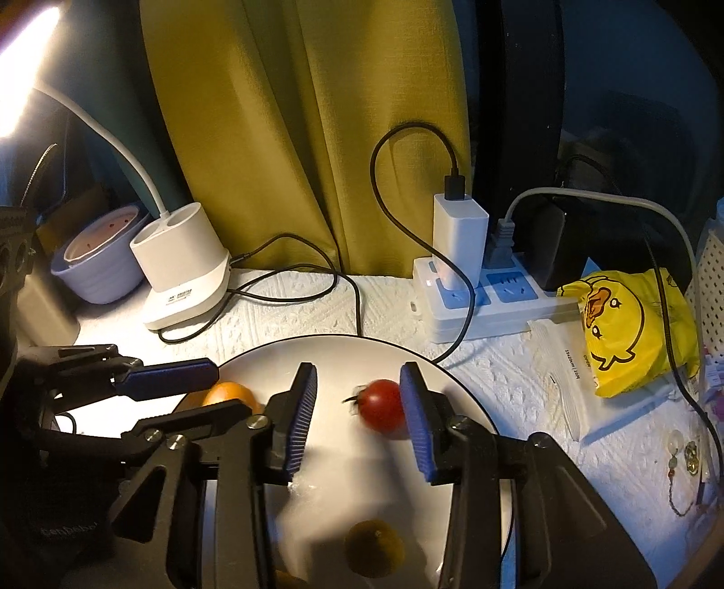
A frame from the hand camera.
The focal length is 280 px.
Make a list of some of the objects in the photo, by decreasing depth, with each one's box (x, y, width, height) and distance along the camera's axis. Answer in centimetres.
white power strip: [410, 258, 169, 85]; 18.0 cm
white charger: [433, 194, 56, 97]; 16.2 cm
black power adapter: [524, 197, 73, 94]; 14.5 cm
red cherry tomato: [357, 379, 48, 54]; 13.0 cm
white plate: [220, 335, 275, 254]; 12.2 cm

